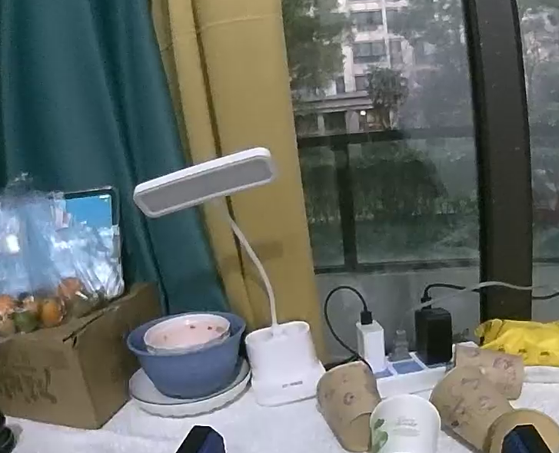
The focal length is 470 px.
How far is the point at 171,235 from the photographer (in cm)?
68.1

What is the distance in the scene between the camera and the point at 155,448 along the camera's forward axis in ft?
1.637

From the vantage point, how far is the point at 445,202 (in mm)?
706

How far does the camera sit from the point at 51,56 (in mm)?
676

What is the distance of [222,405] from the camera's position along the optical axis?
589 mm

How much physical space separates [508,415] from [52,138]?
74.7 cm

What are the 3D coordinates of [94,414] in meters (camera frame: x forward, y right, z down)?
(0.543, -0.246, 0.226)

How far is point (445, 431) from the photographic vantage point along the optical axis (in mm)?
454

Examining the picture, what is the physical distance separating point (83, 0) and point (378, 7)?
45.9 cm

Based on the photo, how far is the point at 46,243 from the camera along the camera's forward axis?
65.9cm

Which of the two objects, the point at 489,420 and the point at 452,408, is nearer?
the point at 489,420

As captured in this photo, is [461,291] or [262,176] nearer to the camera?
[262,176]

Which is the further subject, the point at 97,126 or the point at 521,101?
the point at 97,126

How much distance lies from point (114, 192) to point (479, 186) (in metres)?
0.562

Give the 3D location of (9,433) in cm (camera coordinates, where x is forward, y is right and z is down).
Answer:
(50.6, -36.6, 24.5)

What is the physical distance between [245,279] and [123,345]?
0.199m

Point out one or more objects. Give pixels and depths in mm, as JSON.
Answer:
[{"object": "cardboard box", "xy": [61, 362], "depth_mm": 534}, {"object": "white desk lamp", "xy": [284, 363], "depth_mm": 616}, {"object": "blue bowl", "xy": [189, 359], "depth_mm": 563}]

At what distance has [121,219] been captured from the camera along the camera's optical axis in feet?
2.409
